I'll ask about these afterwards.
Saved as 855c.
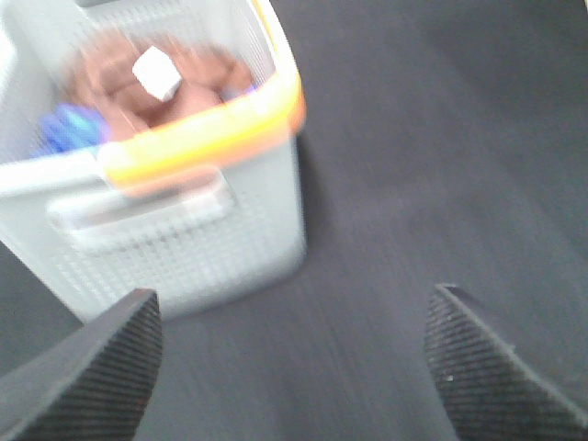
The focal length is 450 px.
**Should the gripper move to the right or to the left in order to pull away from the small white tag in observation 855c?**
right

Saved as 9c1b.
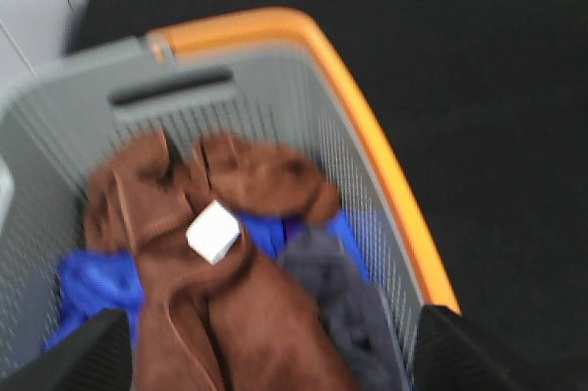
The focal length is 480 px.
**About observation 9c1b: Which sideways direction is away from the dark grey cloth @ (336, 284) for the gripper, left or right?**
left

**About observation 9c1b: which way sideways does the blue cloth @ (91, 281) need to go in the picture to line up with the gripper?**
right

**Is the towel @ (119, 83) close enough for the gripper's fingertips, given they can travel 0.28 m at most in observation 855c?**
No

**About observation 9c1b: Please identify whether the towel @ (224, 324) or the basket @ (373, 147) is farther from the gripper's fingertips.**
towel

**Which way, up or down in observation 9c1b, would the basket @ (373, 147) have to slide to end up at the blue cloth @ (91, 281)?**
down

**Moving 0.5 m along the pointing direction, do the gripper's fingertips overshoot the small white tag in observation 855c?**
Yes

